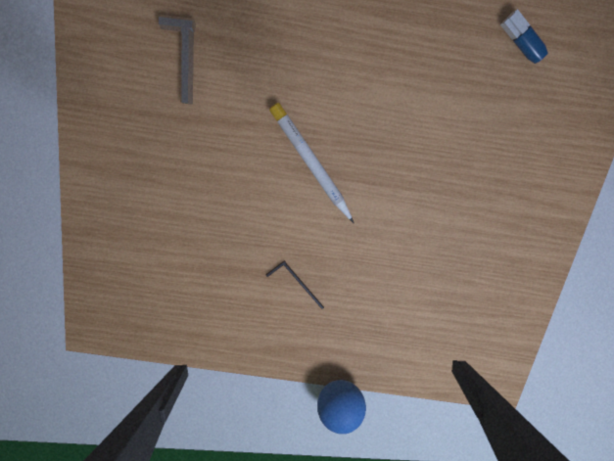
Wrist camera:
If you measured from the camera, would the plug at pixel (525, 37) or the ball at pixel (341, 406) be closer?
plug
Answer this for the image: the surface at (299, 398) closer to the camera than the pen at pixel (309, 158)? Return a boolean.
false
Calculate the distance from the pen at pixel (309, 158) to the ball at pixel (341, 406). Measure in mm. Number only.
217
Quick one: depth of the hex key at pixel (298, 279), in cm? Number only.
33.0
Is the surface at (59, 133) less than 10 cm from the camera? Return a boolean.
false
